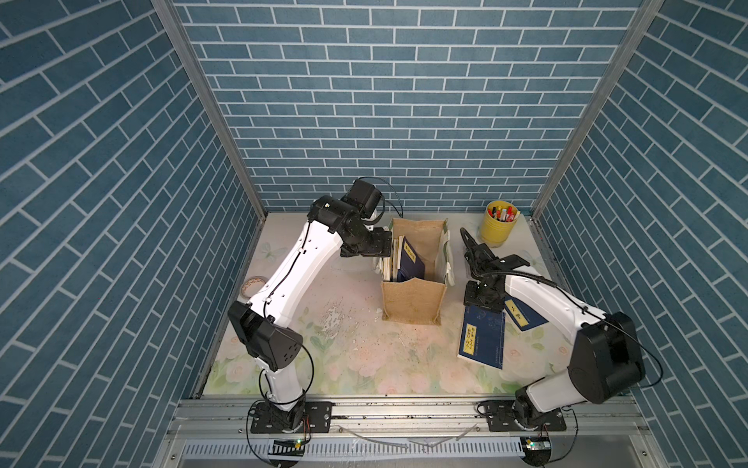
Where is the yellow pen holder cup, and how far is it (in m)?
(500, 217), 1.065 m
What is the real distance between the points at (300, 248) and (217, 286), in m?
0.64
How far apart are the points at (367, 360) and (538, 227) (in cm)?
92.3
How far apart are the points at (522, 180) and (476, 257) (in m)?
0.61
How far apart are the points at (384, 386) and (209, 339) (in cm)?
57.7
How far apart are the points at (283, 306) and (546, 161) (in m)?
1.06
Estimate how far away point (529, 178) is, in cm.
114.4
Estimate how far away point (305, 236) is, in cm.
49.5
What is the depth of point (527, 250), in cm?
111.8
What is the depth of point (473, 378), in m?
0.82
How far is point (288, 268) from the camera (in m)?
0.47
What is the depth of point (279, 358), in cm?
47.0
